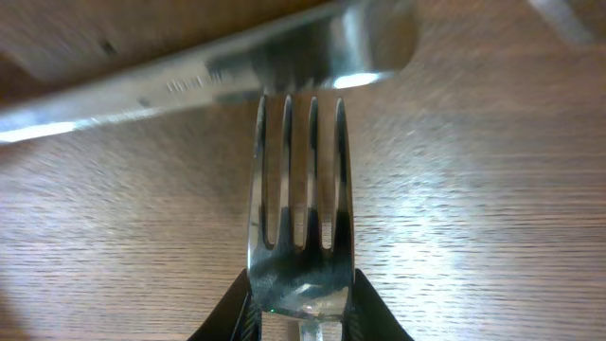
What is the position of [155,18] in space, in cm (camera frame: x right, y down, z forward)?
(-3.8, -4.0, 8.0)

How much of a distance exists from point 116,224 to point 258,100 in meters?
0.08

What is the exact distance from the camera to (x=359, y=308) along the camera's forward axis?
0.220 feet

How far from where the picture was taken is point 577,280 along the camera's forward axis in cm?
11.5

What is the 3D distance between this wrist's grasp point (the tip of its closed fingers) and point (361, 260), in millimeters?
32

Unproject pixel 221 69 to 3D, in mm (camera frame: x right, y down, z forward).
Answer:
(-21, -27, 83)

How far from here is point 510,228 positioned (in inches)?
4.14

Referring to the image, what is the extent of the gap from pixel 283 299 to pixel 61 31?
94mm

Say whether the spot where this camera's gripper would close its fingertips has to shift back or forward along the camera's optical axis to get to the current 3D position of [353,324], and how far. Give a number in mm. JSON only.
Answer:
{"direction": "back", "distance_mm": 24}

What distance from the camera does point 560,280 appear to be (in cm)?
11.6

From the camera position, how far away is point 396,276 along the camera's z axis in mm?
120

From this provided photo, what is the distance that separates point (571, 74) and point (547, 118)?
12 millimetres

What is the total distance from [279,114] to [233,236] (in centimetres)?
5.2

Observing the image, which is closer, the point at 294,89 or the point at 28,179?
the point at 294,89

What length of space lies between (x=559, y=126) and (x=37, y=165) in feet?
0.55

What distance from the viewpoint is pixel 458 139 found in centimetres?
9.1

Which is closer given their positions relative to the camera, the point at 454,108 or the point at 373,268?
the point at 454,108

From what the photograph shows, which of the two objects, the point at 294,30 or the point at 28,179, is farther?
the point at 28,179

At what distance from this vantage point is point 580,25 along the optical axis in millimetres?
74

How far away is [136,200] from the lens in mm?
110

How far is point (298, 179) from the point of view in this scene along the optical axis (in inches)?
3.83

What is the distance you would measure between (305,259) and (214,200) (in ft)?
0.14

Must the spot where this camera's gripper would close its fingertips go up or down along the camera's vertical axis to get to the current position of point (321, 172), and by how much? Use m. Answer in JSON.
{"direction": "up", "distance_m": 0.034}

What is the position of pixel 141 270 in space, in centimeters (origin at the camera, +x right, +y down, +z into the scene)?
(-6.6, 4.2, 12.8)

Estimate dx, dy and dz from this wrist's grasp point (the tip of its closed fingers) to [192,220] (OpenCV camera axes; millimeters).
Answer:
(-39, -16, 18)
